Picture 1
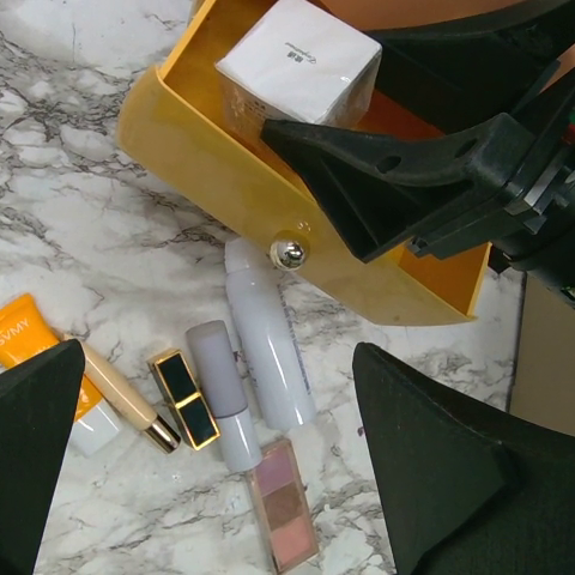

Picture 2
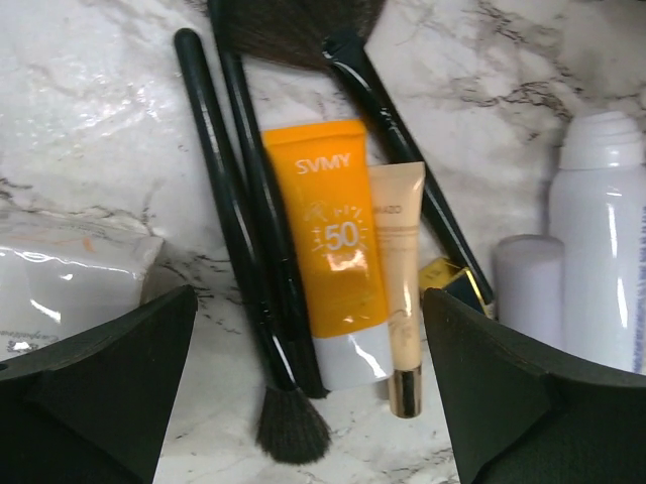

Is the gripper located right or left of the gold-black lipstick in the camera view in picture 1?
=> Right.
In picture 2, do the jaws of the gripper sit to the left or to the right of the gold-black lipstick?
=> Left.
